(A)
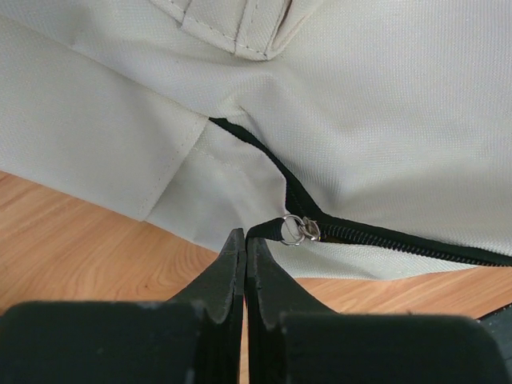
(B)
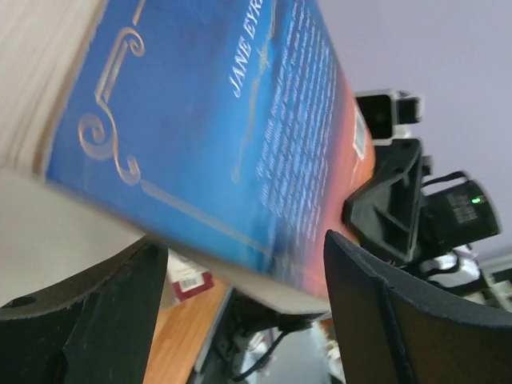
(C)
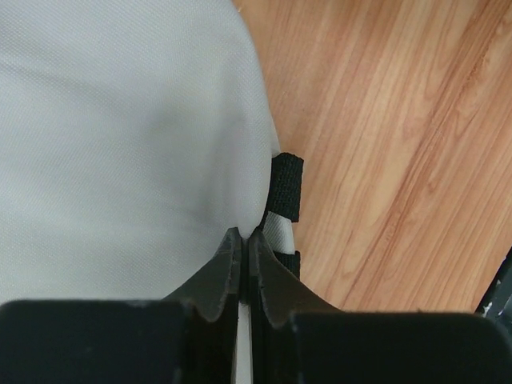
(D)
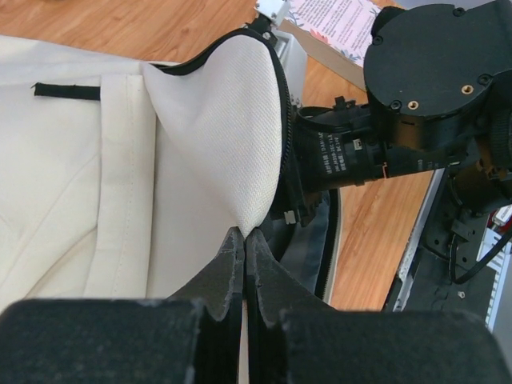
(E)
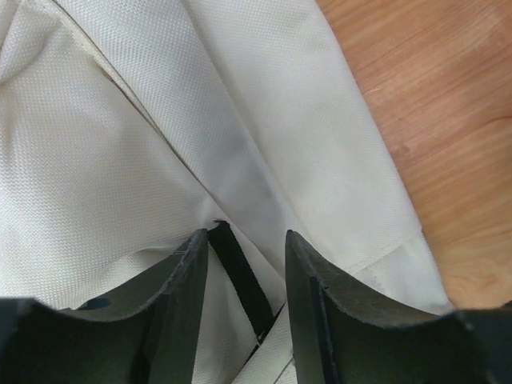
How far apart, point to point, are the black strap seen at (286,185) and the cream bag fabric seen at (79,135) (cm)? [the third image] 9.4 cm
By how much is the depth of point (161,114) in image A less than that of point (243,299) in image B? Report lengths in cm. 44.3 cm
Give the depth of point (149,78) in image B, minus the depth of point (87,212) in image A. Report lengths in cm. -6.8 cm
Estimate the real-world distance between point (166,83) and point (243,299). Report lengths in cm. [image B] 52.1 cm
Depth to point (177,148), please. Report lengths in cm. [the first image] 13.8 cm
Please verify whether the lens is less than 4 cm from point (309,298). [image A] No
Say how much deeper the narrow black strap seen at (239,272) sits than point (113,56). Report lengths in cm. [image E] 2.7 cm
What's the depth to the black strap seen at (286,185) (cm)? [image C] 16.1 cm
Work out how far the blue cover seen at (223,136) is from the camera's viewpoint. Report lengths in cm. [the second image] 11.7 cm
